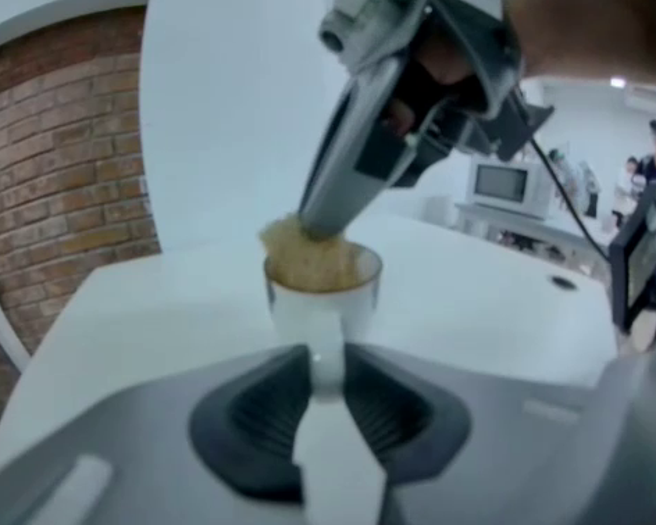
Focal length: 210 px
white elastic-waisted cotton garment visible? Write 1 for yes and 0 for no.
0
